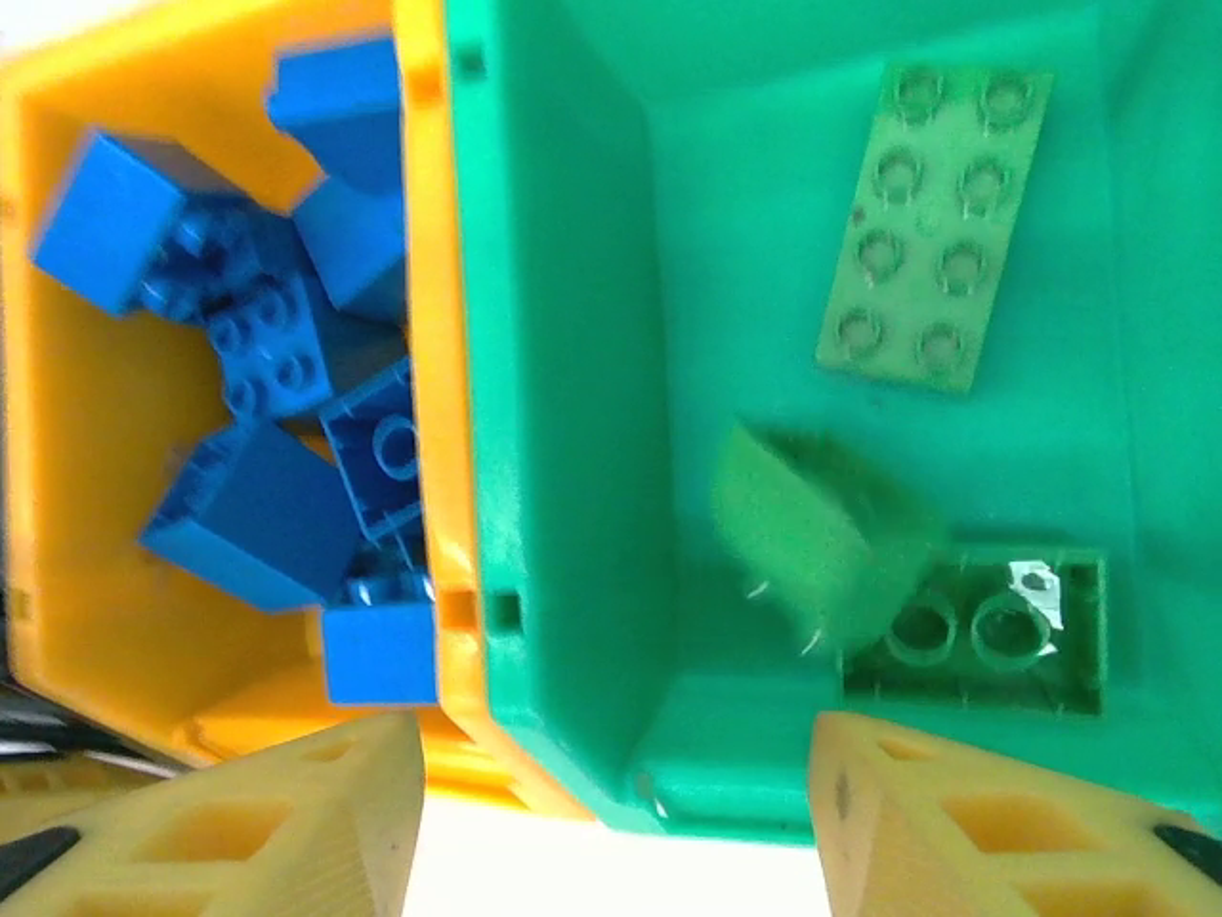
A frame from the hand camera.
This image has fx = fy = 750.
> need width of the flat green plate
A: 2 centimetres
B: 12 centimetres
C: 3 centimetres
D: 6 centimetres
C: 3 centimetres
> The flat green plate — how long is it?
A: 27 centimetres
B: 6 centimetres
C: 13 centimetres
B: 6 centimetres
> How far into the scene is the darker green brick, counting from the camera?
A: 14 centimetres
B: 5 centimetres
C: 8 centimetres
A: 14 centimetres
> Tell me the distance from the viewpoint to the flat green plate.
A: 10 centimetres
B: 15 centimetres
B: 15 centimetres
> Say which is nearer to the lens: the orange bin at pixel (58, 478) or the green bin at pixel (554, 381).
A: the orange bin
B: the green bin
B: the green bin
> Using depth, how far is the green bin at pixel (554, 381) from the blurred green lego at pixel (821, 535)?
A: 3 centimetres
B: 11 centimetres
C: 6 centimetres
C: 6 centimetres
